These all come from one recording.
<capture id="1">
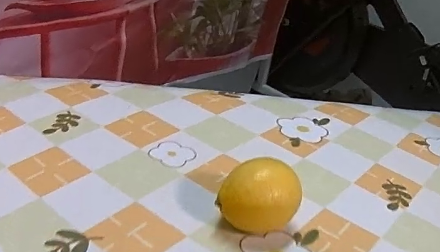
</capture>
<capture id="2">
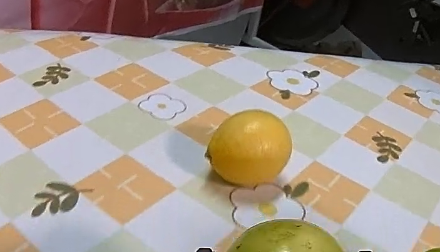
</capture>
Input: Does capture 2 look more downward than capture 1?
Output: yes
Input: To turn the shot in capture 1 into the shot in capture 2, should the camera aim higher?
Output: no
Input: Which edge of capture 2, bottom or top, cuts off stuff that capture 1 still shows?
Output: top
